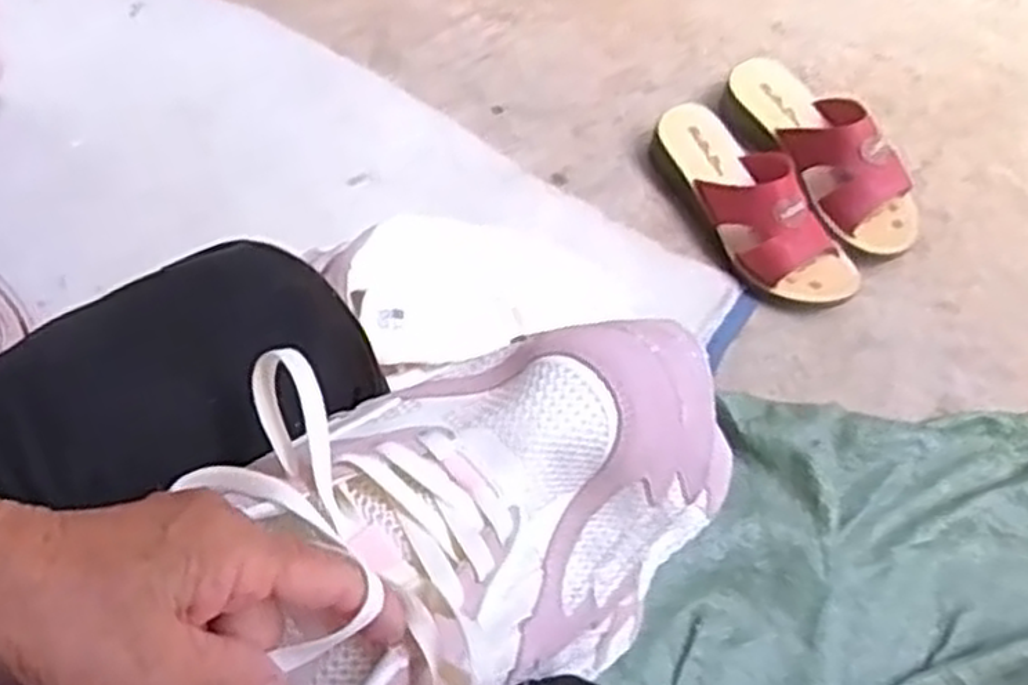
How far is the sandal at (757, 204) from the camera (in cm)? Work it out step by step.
Endpoints: (680, 103), (828, 306)
Real size ~ 22.3 cm
Size in pixels = sqrt((828 - 680)**2 + (306 - 103)**2) = 251 px
Focal length ~ 970 px
Depth = focal length * real size / size in pixels = 970 * 22.3 / 251 = 86.2 cm
